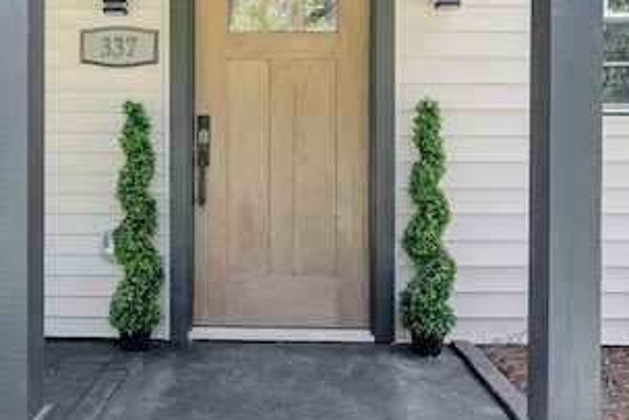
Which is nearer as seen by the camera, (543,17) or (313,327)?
(543,17)

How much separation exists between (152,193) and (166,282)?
459mm

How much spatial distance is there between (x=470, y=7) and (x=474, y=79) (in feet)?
1.19

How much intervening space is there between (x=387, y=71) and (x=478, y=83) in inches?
18.2

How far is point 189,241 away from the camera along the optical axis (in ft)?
11.0

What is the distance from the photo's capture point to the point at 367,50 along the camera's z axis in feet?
11.1

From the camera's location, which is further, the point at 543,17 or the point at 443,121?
the point at 443,121

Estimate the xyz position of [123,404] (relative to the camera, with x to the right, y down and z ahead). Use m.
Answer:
(-0.74, 0.74, 2.56)

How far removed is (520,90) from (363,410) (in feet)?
5.86

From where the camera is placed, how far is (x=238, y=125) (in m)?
3.38

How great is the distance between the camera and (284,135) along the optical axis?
339 cm

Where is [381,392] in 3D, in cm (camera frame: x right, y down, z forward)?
(26, 73, 277)

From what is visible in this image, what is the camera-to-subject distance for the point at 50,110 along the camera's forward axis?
10.8 ft

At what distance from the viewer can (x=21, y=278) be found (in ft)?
6.01

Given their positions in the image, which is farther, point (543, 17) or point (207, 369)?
point (207, 369)

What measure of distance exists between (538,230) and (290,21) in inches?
74.3

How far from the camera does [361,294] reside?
349 centimetres

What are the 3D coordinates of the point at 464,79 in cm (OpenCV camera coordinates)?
(74, -66, 336)

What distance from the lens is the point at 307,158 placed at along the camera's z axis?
3412 mm

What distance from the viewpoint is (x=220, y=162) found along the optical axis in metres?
3.40

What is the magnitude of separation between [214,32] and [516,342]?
86.5 inches
